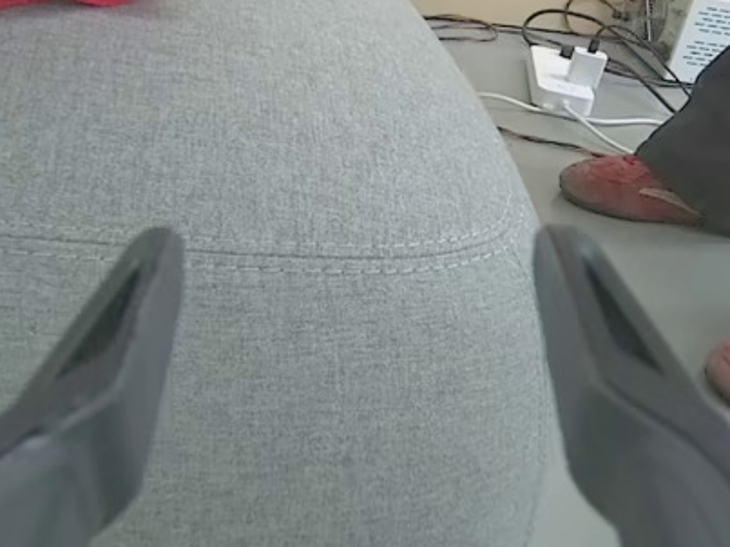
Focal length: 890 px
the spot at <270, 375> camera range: 259 millimetres
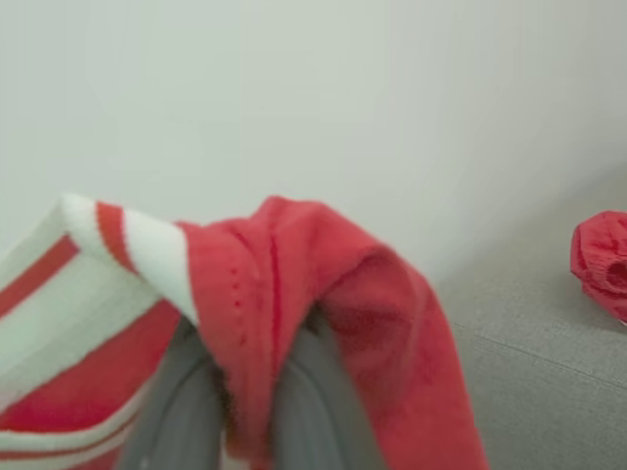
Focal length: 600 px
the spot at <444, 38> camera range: 847 millimetres
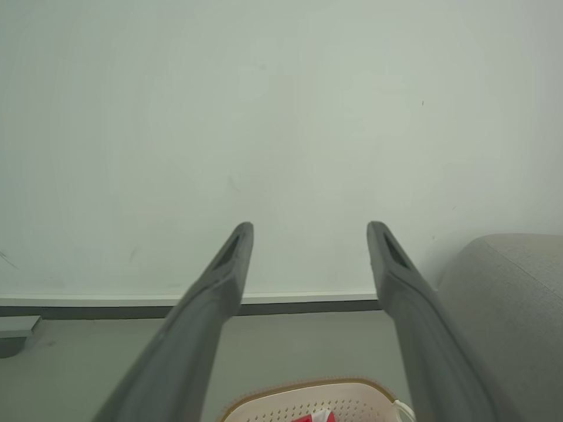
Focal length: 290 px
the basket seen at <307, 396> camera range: 453 millimetres
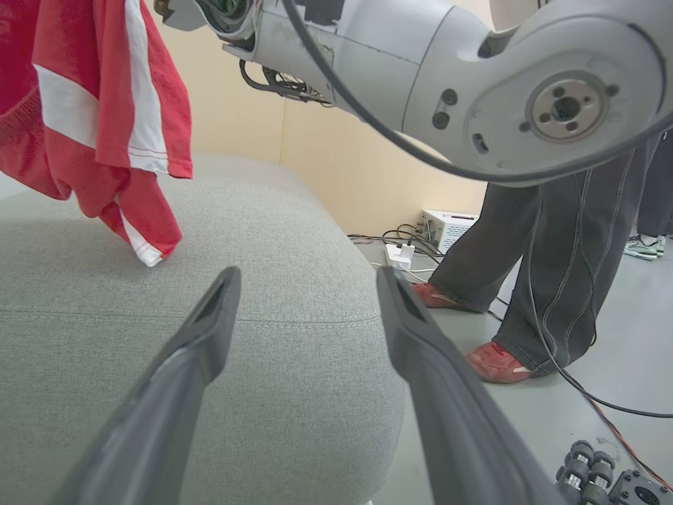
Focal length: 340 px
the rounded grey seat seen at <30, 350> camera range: 225 millimetres
